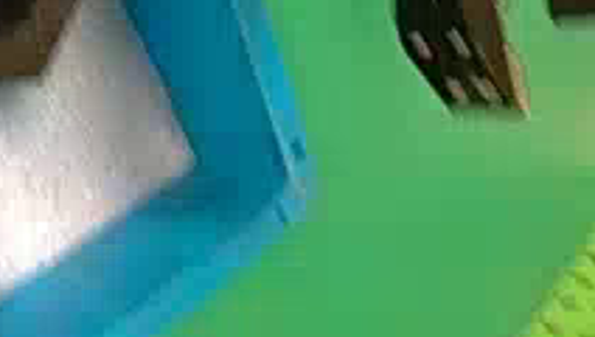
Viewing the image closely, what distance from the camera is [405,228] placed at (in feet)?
1.934

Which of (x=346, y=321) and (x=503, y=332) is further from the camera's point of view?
(x=503, y=332)

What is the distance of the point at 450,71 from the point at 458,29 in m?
0.017

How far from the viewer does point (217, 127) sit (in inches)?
13.55

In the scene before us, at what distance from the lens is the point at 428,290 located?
0.634 meters

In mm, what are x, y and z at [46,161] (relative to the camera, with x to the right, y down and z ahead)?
(-134, -4, 317)

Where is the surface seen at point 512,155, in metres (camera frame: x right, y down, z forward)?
(0.251, -0.015, 0.719)

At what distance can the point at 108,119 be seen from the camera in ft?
1.112

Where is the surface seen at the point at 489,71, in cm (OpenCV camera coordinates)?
(5.6, -2.9, 17.9)

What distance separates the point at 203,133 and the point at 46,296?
125 mm

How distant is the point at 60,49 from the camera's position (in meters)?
0.315

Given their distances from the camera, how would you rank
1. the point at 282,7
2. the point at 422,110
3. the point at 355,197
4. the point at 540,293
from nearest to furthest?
the point at 282,7
the point at 355,197
the point at 422,110
the point at 540,293

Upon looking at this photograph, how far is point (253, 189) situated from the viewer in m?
0.341

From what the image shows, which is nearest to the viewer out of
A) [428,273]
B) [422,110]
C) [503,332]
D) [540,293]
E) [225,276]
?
[225,276]

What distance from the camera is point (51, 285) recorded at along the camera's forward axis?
1.016ft

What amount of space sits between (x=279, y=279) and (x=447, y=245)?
0.792ft

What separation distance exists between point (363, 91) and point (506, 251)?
13.59 inches

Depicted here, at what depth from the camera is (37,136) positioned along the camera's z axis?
31.2 centimetres

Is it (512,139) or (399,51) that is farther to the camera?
(512,139)

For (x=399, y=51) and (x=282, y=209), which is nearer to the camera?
(x=282, y=209)

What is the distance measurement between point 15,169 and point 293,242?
0.236m

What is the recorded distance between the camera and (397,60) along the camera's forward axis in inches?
21.24

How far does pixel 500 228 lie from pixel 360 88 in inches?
12.39
